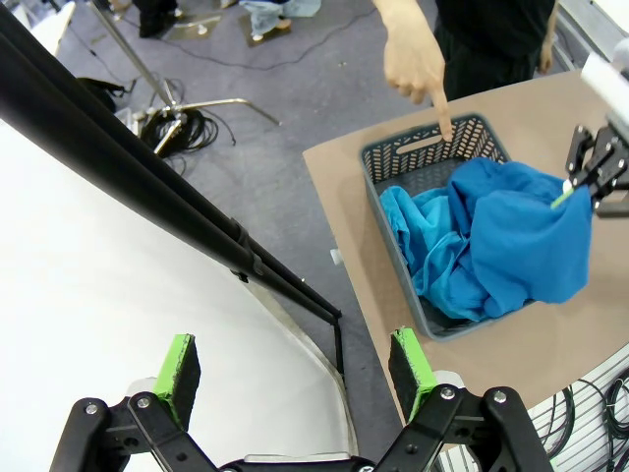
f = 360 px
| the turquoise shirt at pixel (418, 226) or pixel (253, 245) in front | pixel (253, 245) |
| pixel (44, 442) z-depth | 22.5 centimeters |
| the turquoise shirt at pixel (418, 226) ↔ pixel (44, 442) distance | 53.4 centimeters |
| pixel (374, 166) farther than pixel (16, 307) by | 27.8 centimeters |
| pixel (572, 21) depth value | 166.7 centimeters |
